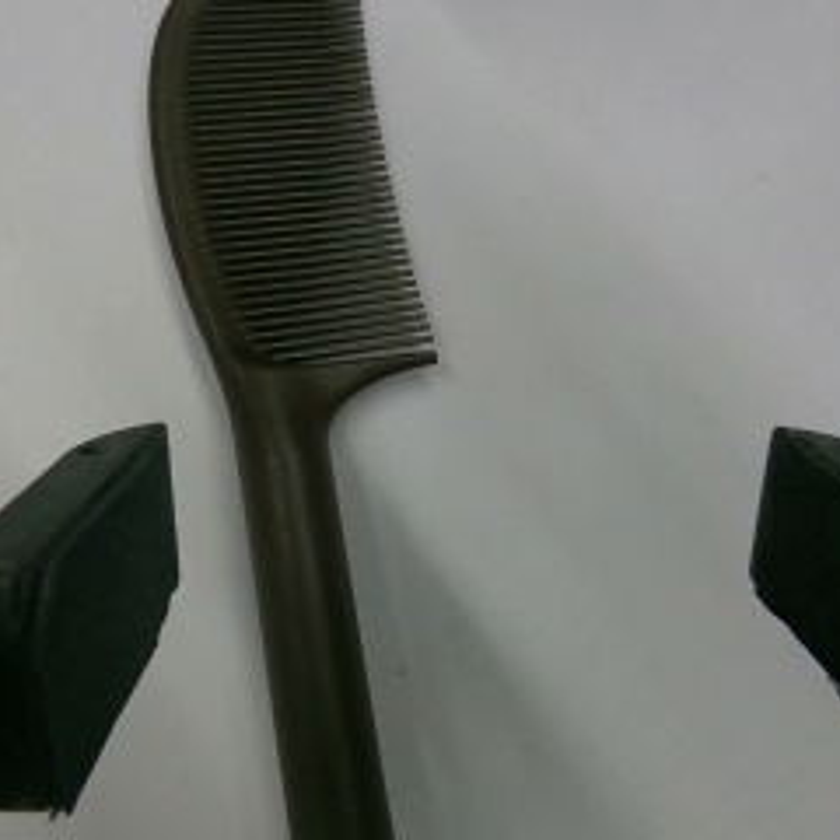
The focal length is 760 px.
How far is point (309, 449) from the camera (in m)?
0.157
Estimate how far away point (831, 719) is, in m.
0.164
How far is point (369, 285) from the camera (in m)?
0.170
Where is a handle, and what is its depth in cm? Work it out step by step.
Pixel: (302, 586)
Opposite edges: (265, 633), (356, 621)
Size in the image = sqrt((356 - 265)^2 + (633 - 621)^2) = 92 px
True size ≈ 1.8 cm
Depth = focal length * true size / size in the image = 760 * 1.8 / 92 = 14.9 cm
